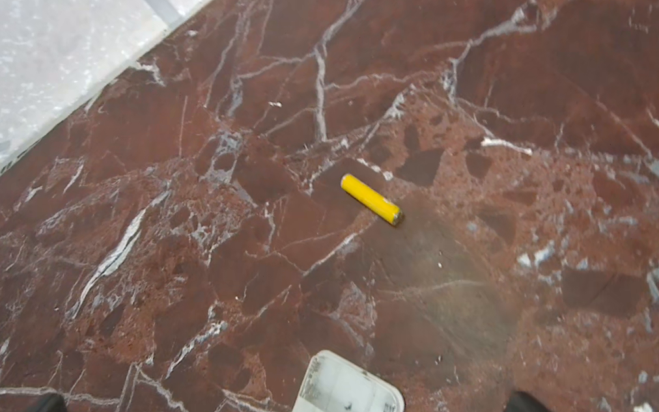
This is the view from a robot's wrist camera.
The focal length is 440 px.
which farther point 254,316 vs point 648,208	point 254,316
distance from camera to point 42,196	41.8 centimetres
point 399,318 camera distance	25.9 centimetres
